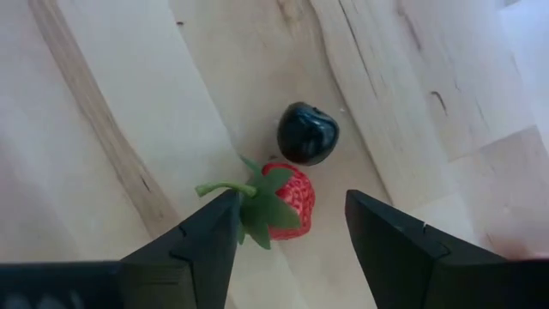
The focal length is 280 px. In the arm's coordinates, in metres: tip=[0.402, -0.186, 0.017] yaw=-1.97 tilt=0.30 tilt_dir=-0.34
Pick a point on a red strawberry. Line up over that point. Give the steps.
Red strawberry: pixel (287, 199)
Going straight down, the gripper lands at: (299, 201)
Gap right in the picture ≈ -0.006 m
Gap up in the picture ≈ 0.001 m
Picture right, in the arm's axes = (cos(yaw), sin(yaw)) = (cos(-1.97), sin(-1.97)) = (-0.389, -0.921)
Picture up, in the arm's axes = (-sin(yaw), cos(yaw)) = (0.921, -0.389)
Move = gap right × picture right + gap up × picture up = -0.006 × (-0.389, -0.921) + 0.001 × (0.921, -0.389) = (0.003, 0.005) m
Goal = tip + move = (0.402, -0.186) + (0.003, 0.005) = (0.405, -0.181) m
Length of the move = √(0.003² + 0.005²) = 0.006 m
Lined up before moving (within 0.02 m)? 0.006 < 0.02, so yes
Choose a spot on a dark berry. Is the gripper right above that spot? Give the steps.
Dark berry: pixel (308, 133)
Going straight down, the gripper lands at: (299, 201)
Gap right in the picture ≈ 0.003 m
Gap up in the picture ≈ 0.026 m
Picture right, in the arm's axes = (cos(yaw), sin(yaw)) = (cos(-1.97), sin(-1.97)) = (-0.389, -0.921)
Picture up, in the arm's axes = (-sin(yaw), cos(yaw)) = (0.921, -0.389)
Move = gap right × picture right + gap up × picture up = 0.003 × (-0.389, -0.921) + 0.026 × (0.921, -0.389) = (0.023, -0.013) m
Goal = tip + move = (0.402, -0.186) + (0.023, -0.013) = (0.425, -0.199) m
Length of the move = √(0.023² + (-0.013)²) = 0.026 m
Lined up (within 0.02 m)? 0.026 ≥ 0.02, so no
